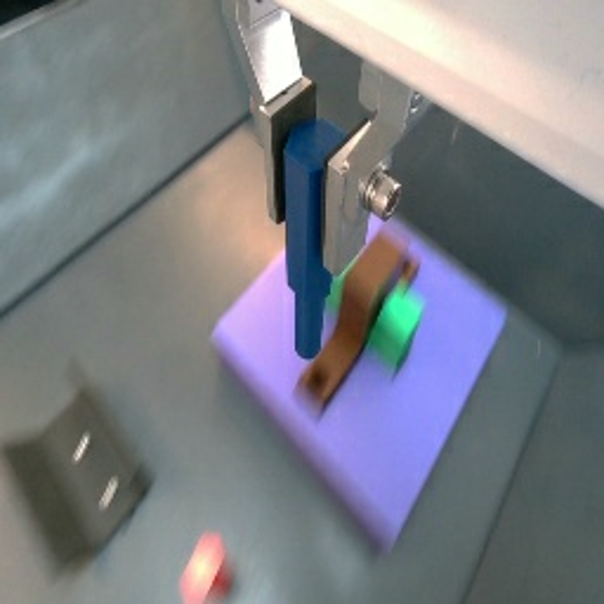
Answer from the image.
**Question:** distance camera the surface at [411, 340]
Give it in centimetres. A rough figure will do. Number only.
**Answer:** 37

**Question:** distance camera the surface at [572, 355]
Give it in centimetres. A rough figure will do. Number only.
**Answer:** 43

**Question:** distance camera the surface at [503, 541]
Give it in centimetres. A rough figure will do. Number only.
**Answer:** 34

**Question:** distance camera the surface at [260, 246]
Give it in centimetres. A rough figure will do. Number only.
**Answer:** 51

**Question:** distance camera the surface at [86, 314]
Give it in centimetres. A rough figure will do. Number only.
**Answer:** 46

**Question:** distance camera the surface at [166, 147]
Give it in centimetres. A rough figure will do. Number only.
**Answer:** 56

